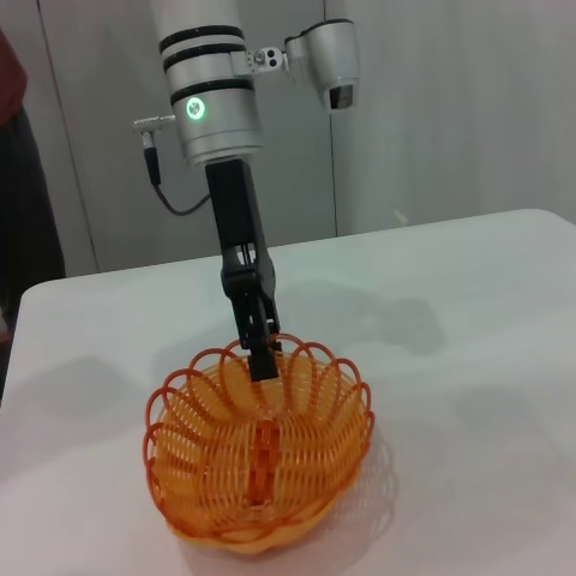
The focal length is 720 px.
**Determine the physical width of the basket at column 249, row 461. (in inches) Round it.**
6

**What depth does the camera see the basket at column 249, row 461 at? (in inches) Round it.**
18

